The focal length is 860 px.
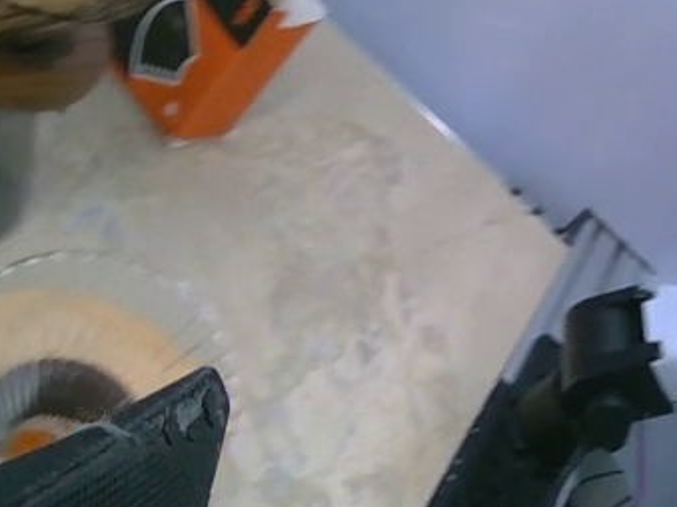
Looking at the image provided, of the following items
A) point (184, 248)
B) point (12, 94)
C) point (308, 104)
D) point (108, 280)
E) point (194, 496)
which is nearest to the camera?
point (194, 496)

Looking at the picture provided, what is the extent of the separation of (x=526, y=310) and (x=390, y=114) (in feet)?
0.720

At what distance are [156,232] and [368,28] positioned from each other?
0.375m

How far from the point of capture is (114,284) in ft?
1.135

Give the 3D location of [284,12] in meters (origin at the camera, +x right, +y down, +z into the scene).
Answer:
(-0.032, -0.155, 0.568)

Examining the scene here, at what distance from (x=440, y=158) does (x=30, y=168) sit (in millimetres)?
356

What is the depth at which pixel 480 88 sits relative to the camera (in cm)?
84.3

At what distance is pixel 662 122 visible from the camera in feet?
2.500

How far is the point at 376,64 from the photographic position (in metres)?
0.830

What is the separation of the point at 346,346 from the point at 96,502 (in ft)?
1.677

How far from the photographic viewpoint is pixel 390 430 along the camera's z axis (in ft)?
1.952

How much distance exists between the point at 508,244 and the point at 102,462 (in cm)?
68.8

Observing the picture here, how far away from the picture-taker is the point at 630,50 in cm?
74.4

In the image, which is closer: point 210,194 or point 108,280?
point 108,280

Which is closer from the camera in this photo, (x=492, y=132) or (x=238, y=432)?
(x=238, y=432)

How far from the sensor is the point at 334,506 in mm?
542

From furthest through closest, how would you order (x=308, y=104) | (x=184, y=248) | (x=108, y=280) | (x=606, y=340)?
(x=308, y=104) → (x=184, y=248) → (x=606, y=340) → (x=108, y=280)

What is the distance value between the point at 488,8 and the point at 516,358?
0.333 m

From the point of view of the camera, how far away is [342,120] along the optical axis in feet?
2.479

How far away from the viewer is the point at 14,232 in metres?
0.550

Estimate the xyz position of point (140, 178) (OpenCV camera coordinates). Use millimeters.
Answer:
(-128, -51, 617)

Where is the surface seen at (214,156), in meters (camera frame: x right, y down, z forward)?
(-0.086, -0.071, 0.660)

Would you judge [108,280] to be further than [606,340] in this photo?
No
